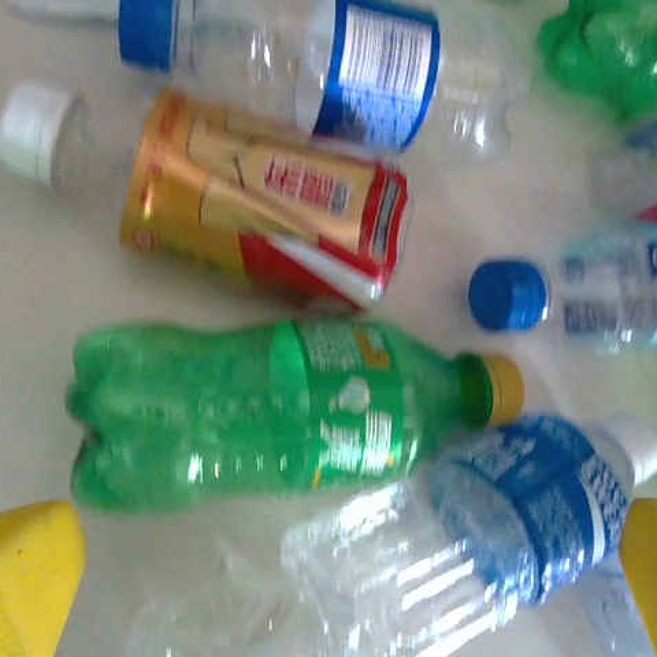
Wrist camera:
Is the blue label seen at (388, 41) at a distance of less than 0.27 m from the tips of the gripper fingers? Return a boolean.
True

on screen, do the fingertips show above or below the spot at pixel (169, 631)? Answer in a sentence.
The fingertips appear above the spot at pixel (169, 631) in the photo.

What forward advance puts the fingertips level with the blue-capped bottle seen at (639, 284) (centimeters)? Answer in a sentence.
Along the tool axis, the blue-capped bottle seen at (639, 284) sits beyond the tool tip by 13.8 cm.

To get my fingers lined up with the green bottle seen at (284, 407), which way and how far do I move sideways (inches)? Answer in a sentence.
I need to move sideways to line up with the green bottle seen at (284, 407), and the move is 0.8 in left.

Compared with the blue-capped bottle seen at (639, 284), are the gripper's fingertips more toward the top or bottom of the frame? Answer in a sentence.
The gripper's fingertips are closer to the bottom edge than the blue-capped bottle seen at (639, 284).

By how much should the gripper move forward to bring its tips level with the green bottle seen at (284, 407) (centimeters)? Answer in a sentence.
The gripper's remaining advance to be level with the green bottle seen at (284, 407) is 6.6 cm.

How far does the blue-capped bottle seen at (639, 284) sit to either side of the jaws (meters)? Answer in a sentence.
The side offset from the fingertips to the blue-capped bottle seen at (639, 284) works out to 0.120 m right.

